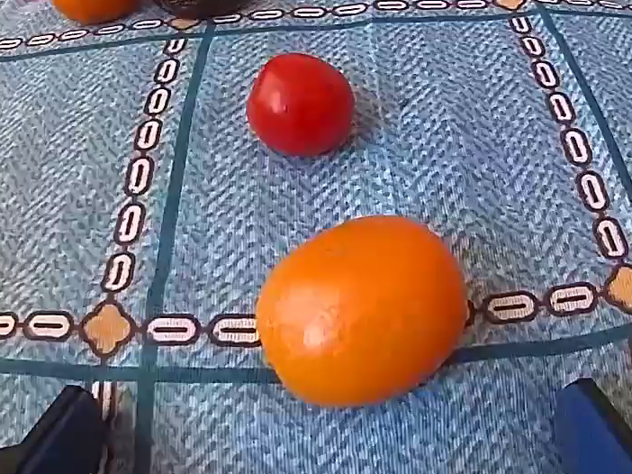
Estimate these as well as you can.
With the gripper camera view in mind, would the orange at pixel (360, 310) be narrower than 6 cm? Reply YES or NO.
YES
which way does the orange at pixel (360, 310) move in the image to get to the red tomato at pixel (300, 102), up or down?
up
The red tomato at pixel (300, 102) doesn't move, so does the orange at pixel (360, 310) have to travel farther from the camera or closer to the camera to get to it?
farther
